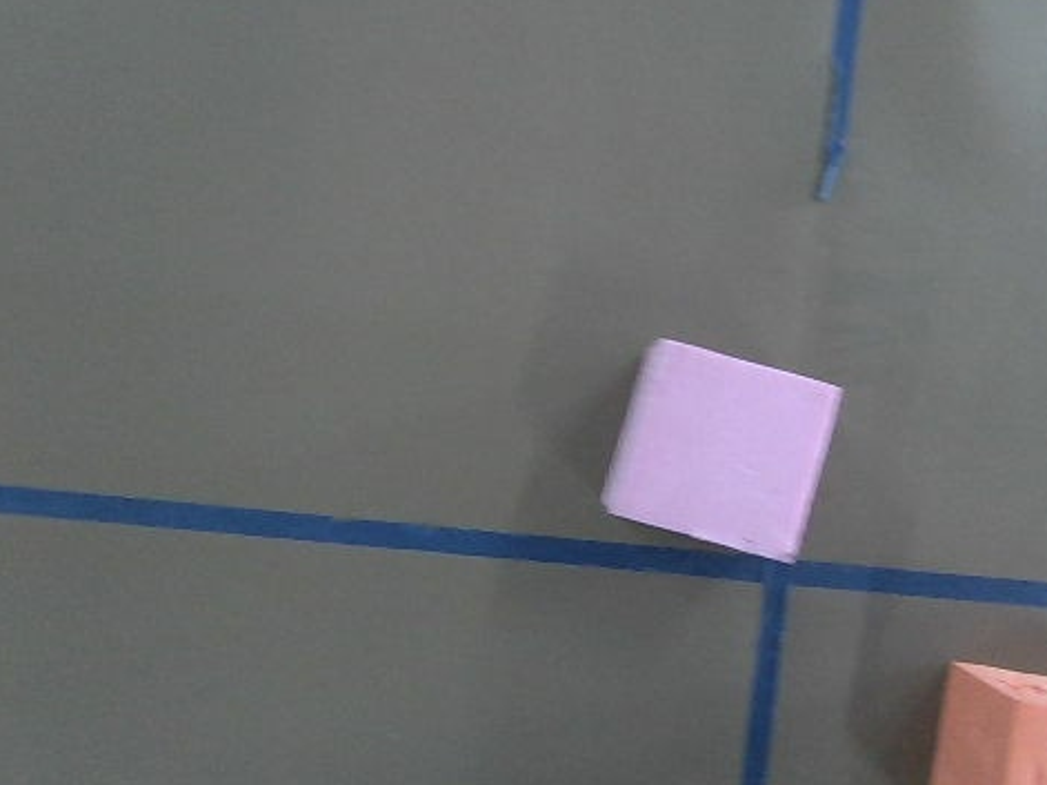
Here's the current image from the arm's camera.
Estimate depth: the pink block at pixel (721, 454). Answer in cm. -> Roughly 33.4 centimetres.
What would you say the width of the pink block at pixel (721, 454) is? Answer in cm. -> Roughly 6.5 centimetres.
